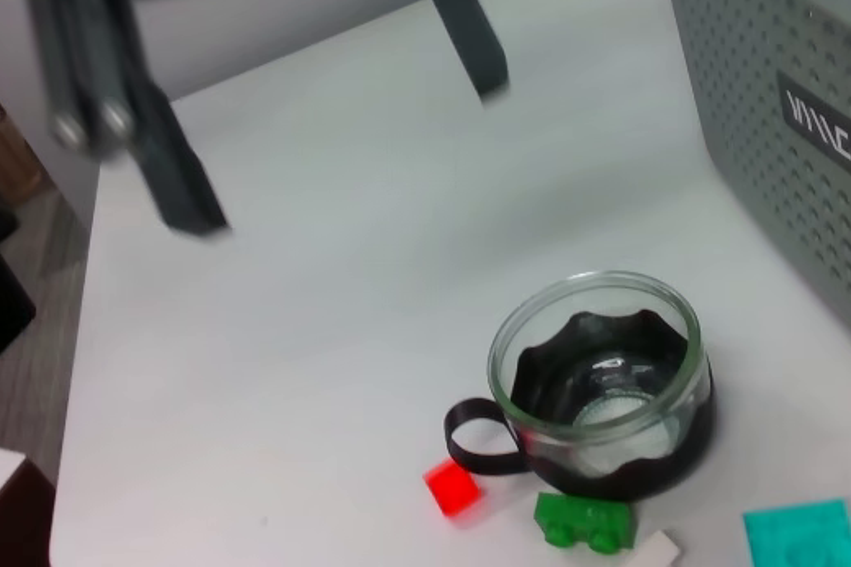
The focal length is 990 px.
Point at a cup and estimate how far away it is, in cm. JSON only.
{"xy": [601, 372], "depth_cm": 37.6}
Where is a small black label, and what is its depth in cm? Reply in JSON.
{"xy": [848, 143], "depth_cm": 29.3}
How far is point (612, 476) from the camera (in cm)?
32.2
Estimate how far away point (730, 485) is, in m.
0.34
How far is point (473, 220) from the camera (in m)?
0.50
